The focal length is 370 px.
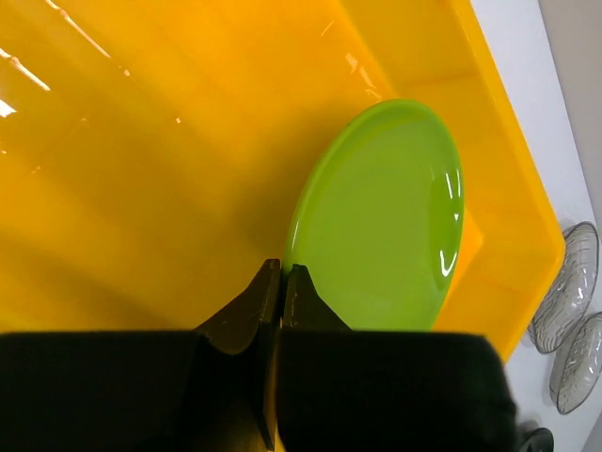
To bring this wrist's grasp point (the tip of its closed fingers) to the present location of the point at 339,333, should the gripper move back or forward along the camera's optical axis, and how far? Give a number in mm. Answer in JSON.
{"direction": "back", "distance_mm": 115}

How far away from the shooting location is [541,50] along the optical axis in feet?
1.036

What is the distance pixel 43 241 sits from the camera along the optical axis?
0.488ft

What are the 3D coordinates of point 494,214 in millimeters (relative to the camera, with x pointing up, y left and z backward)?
(12, -150, -285)

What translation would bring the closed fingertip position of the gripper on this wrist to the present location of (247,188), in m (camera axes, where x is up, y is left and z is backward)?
(0.038, 0.022, -0.044)

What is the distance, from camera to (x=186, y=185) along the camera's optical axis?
17.5cm

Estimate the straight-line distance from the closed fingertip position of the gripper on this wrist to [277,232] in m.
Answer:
0.060

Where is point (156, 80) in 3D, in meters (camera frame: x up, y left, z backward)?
(0.065, 0.063, -0.159)

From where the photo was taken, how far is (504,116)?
0.666ft

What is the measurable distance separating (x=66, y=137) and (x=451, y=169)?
0.196m

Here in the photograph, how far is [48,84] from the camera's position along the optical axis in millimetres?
139

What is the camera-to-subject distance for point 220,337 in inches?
2.95

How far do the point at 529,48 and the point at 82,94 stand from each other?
0.336 metres

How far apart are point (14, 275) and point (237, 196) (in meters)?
0.100

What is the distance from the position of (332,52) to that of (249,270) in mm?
129

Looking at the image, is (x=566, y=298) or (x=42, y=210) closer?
(x=42, y=210)

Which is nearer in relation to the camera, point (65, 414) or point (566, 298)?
point (65, 414)

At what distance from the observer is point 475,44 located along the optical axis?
177 mm

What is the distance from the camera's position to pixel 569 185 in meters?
0.399

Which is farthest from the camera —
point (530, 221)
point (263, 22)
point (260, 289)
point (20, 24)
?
point (530, 221)

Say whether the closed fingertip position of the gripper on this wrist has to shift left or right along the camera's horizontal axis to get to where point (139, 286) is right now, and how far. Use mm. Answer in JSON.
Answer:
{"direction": "left", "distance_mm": 70}

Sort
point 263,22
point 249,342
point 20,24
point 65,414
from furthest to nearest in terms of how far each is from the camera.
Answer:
point 263,22, point 20,24, point 249,342, point 65,414

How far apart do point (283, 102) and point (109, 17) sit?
3.32 inches

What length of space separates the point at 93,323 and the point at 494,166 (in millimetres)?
246

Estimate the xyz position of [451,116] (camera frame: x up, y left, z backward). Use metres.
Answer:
(0.069, -0.092, -0.223)

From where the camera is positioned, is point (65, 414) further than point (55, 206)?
No

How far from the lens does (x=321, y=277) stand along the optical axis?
17.7 cm
